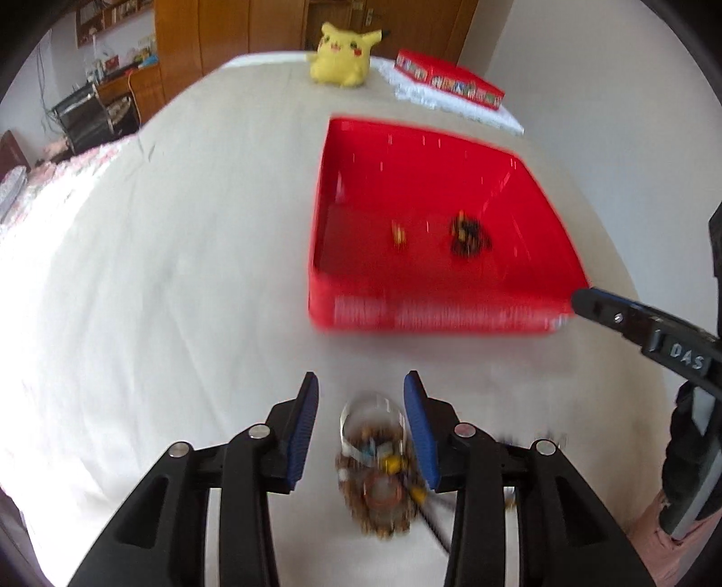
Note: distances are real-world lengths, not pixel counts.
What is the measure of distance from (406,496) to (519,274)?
0.250 metres

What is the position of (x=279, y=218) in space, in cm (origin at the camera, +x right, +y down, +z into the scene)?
(-8.1, -8.7, 25.3)

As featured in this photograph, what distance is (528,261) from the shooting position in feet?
0.932

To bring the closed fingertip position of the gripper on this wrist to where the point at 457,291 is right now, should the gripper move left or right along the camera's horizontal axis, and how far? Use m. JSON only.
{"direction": "right", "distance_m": 0.059}

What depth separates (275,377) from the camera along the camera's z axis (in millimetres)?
186

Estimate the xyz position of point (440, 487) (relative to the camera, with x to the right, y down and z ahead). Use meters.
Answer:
(0.021, 0.048, 0.060)

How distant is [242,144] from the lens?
31.0 centimetres

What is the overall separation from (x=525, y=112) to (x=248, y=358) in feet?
5.978

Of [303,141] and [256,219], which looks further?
[303,141]

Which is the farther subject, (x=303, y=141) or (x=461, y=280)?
(x=303, y=141)

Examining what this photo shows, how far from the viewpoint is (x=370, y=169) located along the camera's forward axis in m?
0.312

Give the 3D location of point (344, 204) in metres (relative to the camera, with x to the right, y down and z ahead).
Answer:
(-0.017, -0.108, 0.276)

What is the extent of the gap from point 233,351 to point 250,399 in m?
0.039

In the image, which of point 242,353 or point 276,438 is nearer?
point 276,438

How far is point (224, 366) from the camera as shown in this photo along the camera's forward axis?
0.182m

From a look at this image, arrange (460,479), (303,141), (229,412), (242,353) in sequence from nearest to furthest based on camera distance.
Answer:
(460,479) < (229,412) < (242,353) < (303,141)

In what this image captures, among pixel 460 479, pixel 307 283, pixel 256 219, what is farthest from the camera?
pixel 256 219

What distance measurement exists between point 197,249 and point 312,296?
0.466 feet

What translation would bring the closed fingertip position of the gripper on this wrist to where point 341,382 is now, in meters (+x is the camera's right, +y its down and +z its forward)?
(-0.014, 0.019, 0.062)

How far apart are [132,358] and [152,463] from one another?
8.7 cm

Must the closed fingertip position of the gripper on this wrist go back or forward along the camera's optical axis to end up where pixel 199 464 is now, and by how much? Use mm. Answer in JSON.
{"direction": "back", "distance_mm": 68}

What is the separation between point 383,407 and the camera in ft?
0.617

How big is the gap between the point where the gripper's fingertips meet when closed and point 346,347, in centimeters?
7.5

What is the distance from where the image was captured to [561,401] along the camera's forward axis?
0.208 metres

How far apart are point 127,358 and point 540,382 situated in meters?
0.368

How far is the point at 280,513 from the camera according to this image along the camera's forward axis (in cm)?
14.1

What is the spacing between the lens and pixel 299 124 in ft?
1.151
